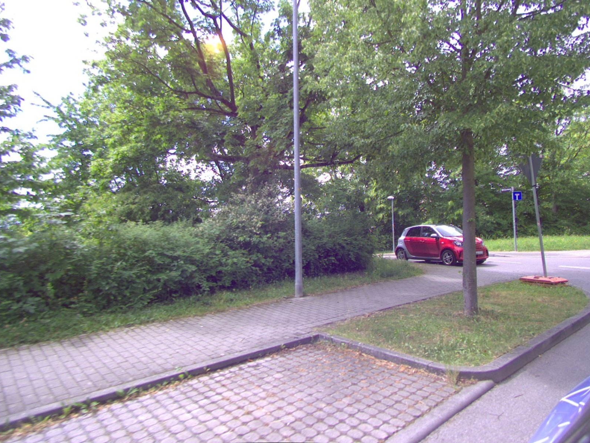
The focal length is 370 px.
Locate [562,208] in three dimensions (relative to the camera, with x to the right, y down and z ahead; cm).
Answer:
(1944, -92, 2754)

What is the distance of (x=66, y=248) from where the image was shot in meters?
5.45

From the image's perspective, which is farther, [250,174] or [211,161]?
[211,161]

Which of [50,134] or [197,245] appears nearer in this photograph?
[197,245]

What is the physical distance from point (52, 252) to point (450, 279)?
26.9ft

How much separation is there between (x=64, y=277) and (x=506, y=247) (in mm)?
20387

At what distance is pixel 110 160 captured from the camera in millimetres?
14175

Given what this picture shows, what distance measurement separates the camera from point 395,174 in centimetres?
688

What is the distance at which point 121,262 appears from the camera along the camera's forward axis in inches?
231

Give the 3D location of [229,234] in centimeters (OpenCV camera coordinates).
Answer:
(-146, 29, 809)

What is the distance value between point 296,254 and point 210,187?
672 centimetres

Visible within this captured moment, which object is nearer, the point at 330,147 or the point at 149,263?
the point at 149,263

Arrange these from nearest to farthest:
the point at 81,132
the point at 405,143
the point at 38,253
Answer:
the point at 405,143
the point at 38,253
the point at 81,132

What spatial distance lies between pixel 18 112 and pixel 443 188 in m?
26.8

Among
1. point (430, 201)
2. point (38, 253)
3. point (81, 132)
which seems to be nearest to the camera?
point (38, 253)

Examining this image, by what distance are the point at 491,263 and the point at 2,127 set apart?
14.6 meters

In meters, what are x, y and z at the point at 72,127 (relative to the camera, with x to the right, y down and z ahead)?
(-12.66, -5.12, 20.21)

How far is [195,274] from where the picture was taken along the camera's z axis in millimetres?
6418

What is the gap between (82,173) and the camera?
18727 millimetres

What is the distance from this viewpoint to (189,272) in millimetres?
6280

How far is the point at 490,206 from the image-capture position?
27021 mm

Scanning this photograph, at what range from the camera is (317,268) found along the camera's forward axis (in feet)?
29.1

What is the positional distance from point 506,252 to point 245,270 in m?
15.3
